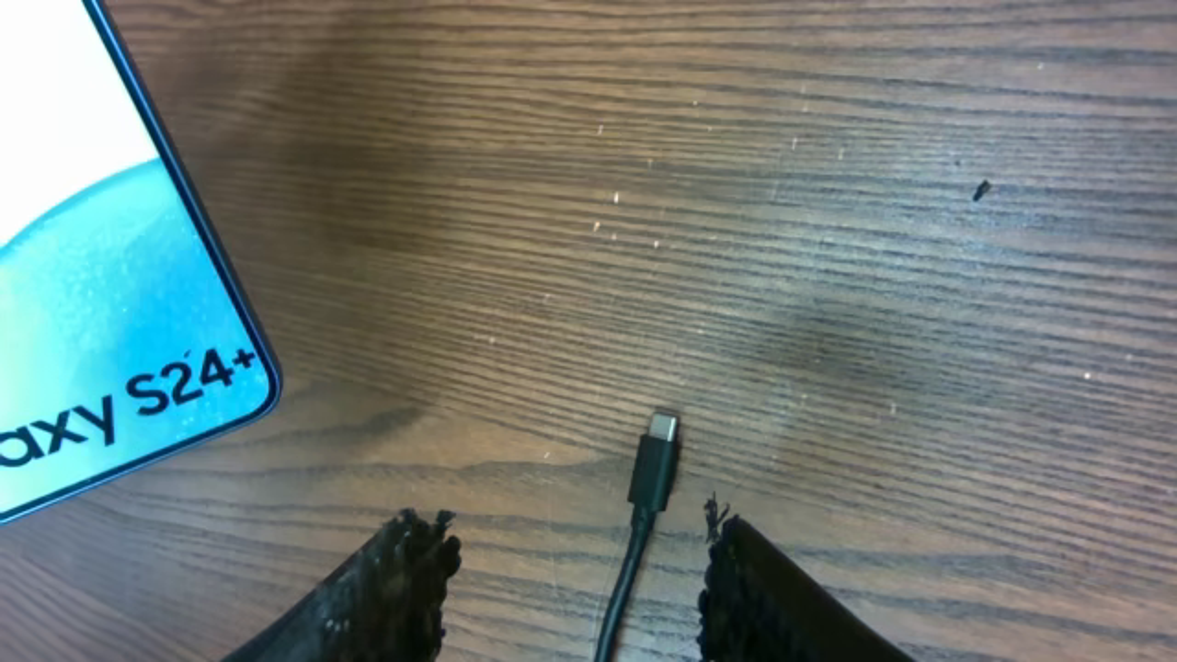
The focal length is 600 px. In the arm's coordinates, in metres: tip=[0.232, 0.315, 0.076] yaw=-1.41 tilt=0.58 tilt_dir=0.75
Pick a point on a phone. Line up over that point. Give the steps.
Phone: pixel (137, 357)
Going straight down, the gripper lands at: (682, 462)
Error right in the picture ≈ -0.094 m
Error up in the picture ≈ 0.029 m
Picture right, in the arm's axes = (cos(yaw), sin(yaw)) = (cos(-1.41), sin(-1.41)) = (0.160, -0.987)
Picture up, in the arm's axes = (-sin(yaw), cos(yaw)) = (0.987, 0.160)
Move = error right * picture right + error up * picture up = -0.094 * (0.160, -0.987) + 0.029 * (0.987, 0.160) = (0.014, 0.097) m
Goal = tip + move = (0.232, 0.315) + (0.014, 0.097) = (0.246, 0.412) m
Length of the move = sqrt(0.014^2 + 0.097^2) = 0.098 m
Lined up before moving (within 0.02 m)? 0.098 >= 0.02, so no
